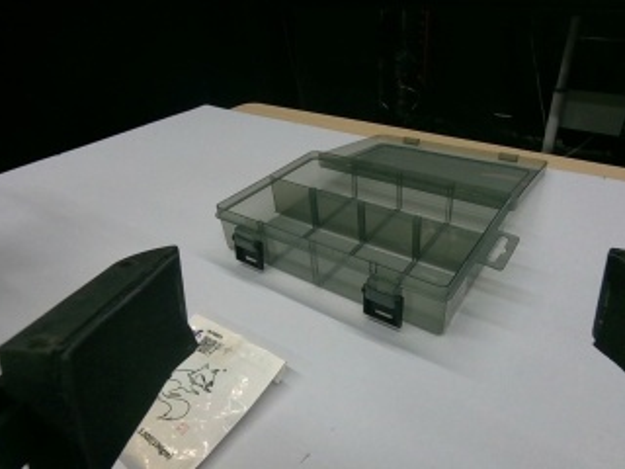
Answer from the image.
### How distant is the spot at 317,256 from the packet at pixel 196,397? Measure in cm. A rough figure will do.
About 11 cm, straight-line.

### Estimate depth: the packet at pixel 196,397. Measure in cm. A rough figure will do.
Roughly 24 cm.

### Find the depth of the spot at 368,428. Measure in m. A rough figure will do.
Around 0.21 m.

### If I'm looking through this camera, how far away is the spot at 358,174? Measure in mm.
It's 401 mm away.

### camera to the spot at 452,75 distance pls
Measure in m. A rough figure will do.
1.92 m, roughly.

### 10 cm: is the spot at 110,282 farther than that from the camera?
Nope.

